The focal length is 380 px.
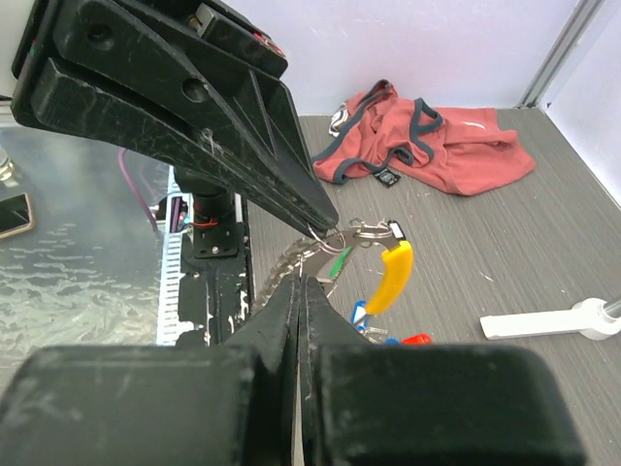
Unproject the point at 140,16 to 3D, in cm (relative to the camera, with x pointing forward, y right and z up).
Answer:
(12.5, -5.5, 7.3)

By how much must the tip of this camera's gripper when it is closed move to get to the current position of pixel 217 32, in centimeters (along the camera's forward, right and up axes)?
(0.5, -3.3, 10.1)

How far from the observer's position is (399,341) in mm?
539

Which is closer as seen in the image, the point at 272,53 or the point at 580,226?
the point at 272,53

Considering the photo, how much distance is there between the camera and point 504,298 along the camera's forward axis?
0.589 metres

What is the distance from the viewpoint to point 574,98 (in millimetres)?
822

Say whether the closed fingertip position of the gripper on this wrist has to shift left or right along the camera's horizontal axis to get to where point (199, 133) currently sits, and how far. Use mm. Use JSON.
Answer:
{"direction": "left", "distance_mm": 39}

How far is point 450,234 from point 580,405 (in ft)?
0.981

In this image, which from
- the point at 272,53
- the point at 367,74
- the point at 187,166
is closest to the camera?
the point at 187,166

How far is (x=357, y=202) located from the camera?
686 millimetres

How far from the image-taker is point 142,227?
0.624m

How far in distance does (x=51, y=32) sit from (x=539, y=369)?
0.509 feet

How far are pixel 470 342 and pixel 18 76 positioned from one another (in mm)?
572

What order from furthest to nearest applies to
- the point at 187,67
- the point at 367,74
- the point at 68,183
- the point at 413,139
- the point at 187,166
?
the point at 367,74 → the point at 413,139 → the point at 68,183 → the point at 187,166 → the point at 187,67

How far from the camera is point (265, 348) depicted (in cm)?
7.7

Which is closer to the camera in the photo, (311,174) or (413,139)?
(311,174)

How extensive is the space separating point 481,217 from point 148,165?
617 mm

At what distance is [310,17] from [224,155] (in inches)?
26.65

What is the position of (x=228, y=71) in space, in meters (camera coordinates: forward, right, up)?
(0.166, -0.034, 0.073)

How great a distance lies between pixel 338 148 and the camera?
0.734 meters

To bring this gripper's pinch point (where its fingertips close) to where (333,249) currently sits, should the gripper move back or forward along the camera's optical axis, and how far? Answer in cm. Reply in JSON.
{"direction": "forward", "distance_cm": 2.9}

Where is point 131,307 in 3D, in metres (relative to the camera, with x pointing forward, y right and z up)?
(0.543, -0.249, -0.100)

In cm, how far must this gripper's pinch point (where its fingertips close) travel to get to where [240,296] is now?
43.2

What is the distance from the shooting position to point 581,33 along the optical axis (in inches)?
30.84

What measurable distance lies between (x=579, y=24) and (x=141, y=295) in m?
0.982

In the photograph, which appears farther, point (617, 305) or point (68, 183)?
point (68, 183)

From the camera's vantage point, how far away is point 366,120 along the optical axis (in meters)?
0.755
